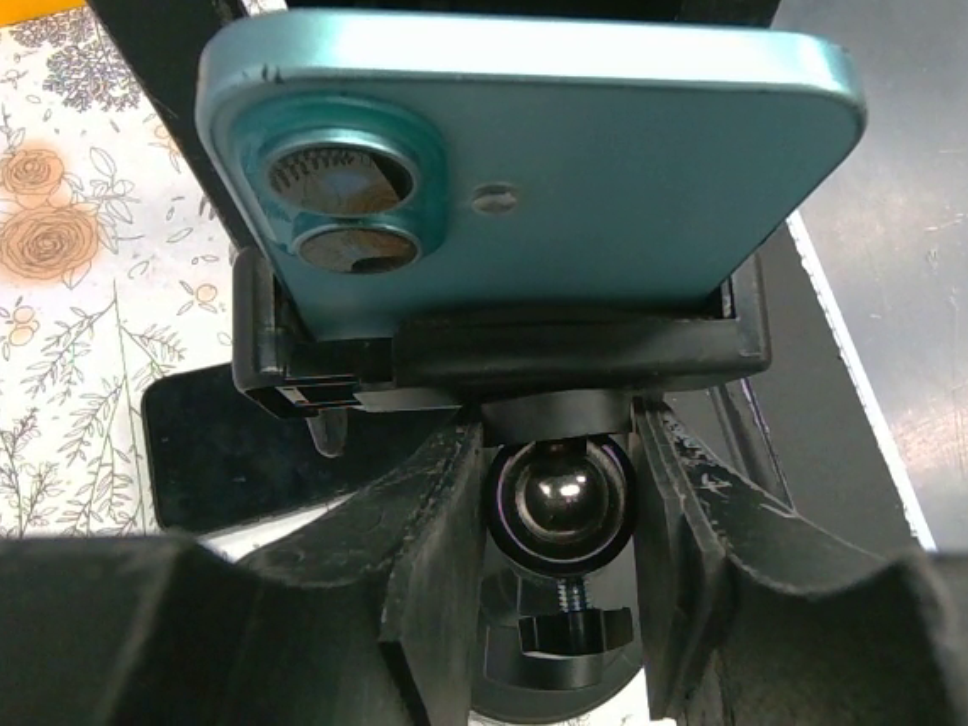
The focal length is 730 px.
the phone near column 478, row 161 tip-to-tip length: 66 millimetres
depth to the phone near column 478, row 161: 77 millimetres
